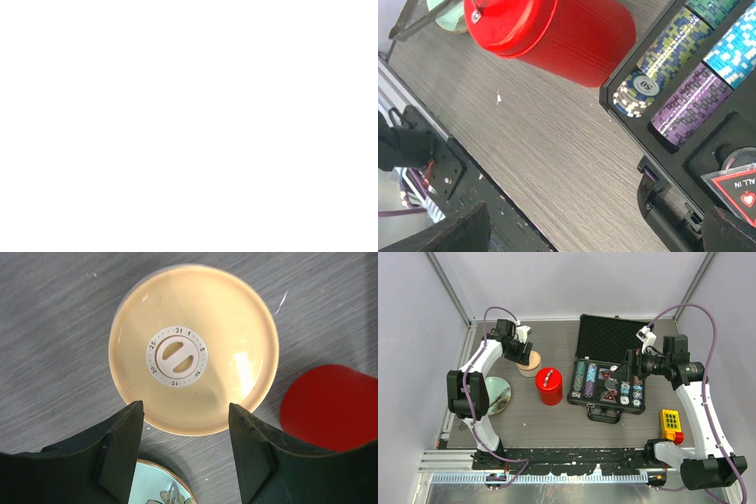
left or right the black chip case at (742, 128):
right
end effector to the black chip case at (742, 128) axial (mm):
157
